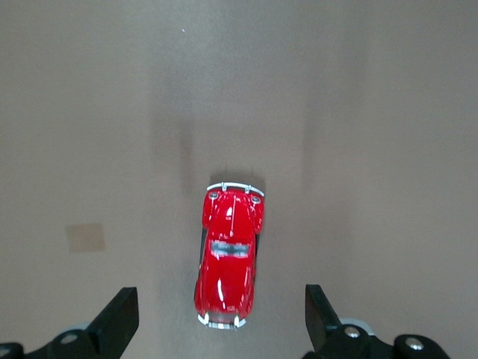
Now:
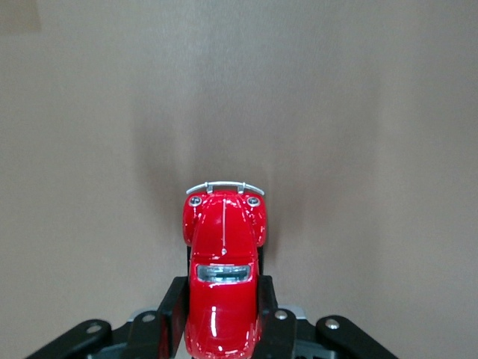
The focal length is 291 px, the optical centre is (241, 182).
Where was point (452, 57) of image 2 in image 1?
[379, 271]
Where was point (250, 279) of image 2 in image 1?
moved
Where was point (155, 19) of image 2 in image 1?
[182, 248]
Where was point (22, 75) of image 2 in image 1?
[90, 279]
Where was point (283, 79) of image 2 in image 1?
[267, 285]
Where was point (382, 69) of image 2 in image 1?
[333, 278]
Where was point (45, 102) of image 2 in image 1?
[105, 297]
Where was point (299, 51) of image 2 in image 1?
[278, 268]
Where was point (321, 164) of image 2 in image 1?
[292, 336]
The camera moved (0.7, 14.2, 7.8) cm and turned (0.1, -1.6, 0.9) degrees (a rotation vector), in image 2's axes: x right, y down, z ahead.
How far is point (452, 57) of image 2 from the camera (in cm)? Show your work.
Same point in image 1: (379, 271)
Lens distortion: small
With the camera's turn undone = (379, 271) rotated by (-0.1, 1.6, -0.9) degrees = (391, 271)
Disparity in y = 271 - 57 = 214 px
Pixels from centre = 271 - 182 = 89 px
Depth = (focal length * move down - pixels from centre * move ahead) / disparity = (291 * 14.2 - 89 * 7.8) / 214 = (4132.2 - 694.2) / 214 = 3438 / 214 = 16.1 cm
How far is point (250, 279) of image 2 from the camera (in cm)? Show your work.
Same point in image 1: it moved, so can't triangulate
Depth: about 13.3 cm
